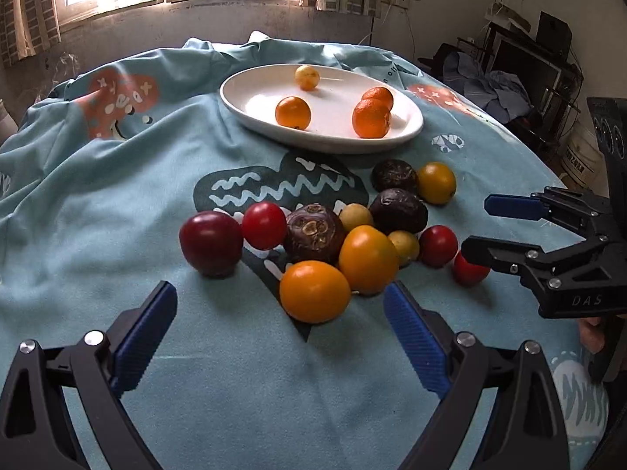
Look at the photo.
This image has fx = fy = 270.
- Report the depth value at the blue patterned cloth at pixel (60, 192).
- 7.4 in
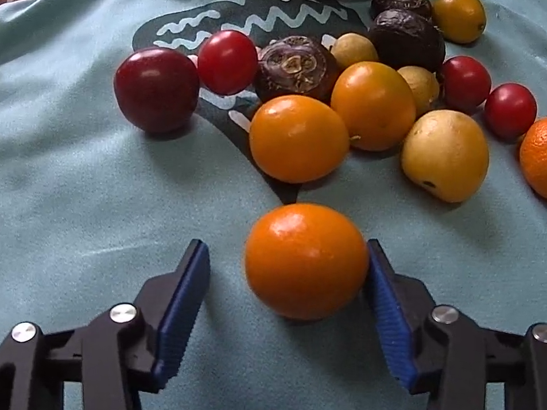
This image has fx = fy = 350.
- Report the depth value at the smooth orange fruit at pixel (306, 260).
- 3.6 in
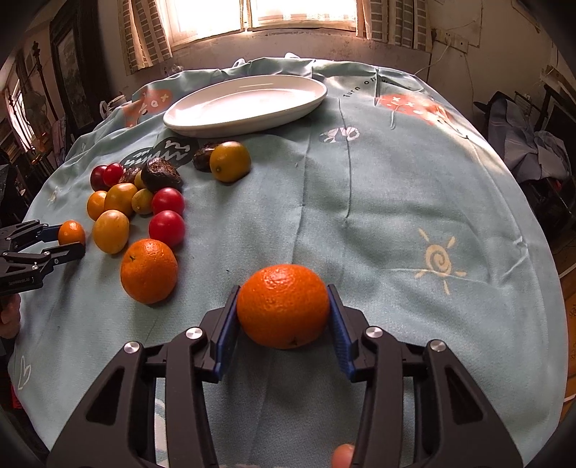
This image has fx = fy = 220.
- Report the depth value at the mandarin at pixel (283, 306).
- 3.4 in
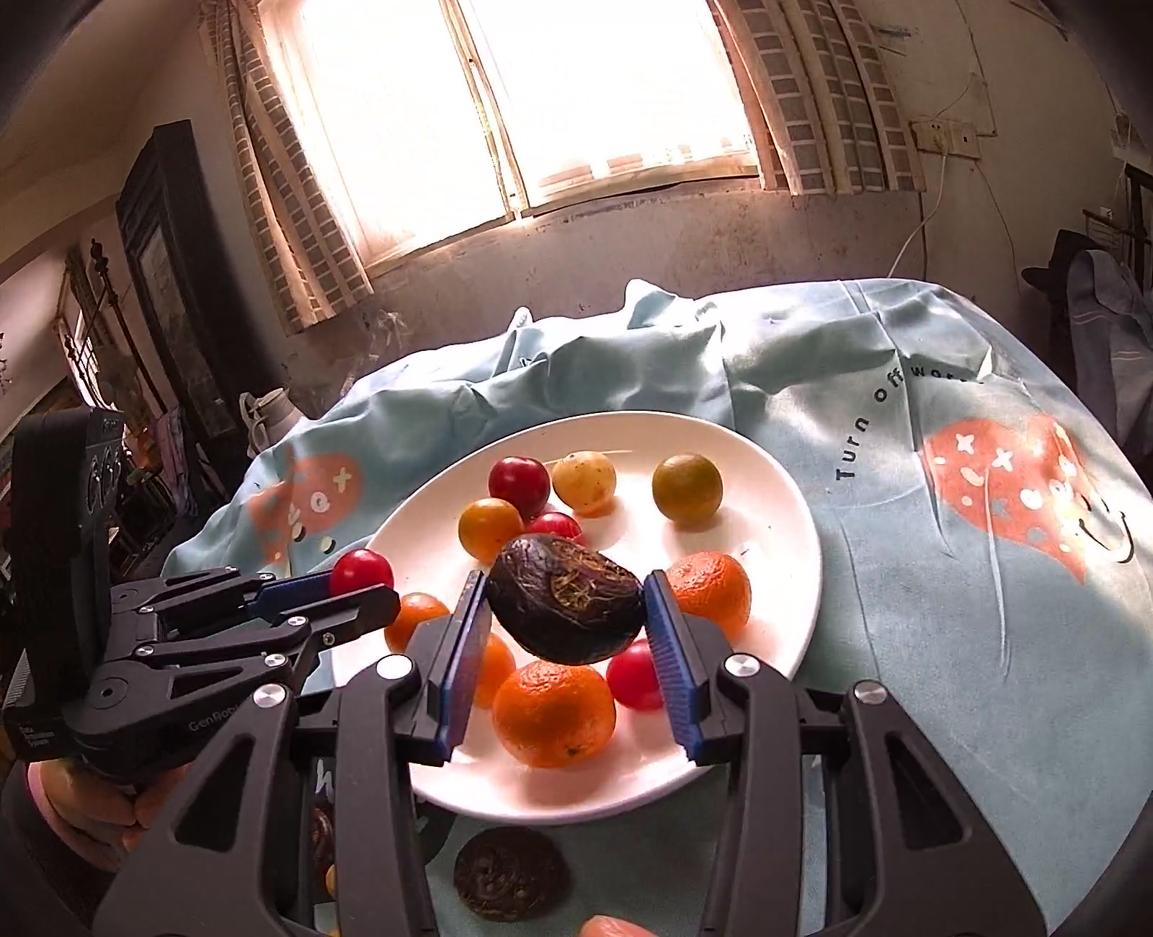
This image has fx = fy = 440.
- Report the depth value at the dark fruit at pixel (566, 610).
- 4.2 in
